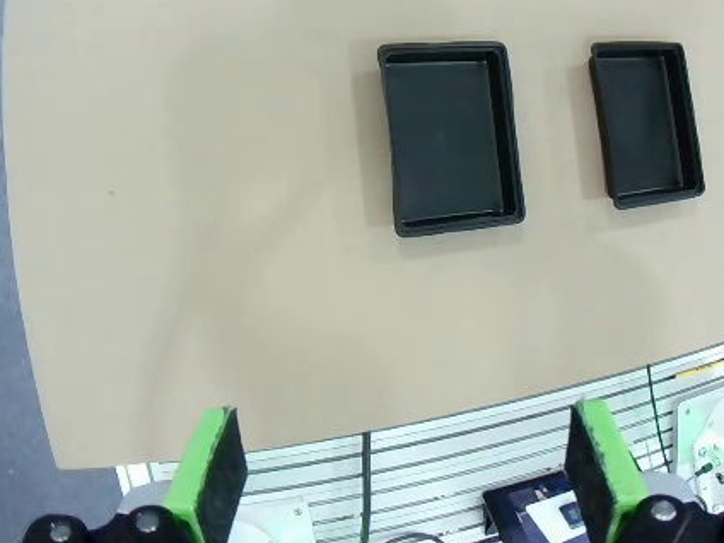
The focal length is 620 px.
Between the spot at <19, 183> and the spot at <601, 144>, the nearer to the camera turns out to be the spot at <19, 183>.
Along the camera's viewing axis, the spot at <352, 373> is 62.6 cm out.
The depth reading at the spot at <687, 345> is 70.8 cm.
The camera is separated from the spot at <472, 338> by 64.8 cm.
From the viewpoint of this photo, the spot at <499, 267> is 64.7 cm away.
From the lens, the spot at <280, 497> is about 76.3 cm away.
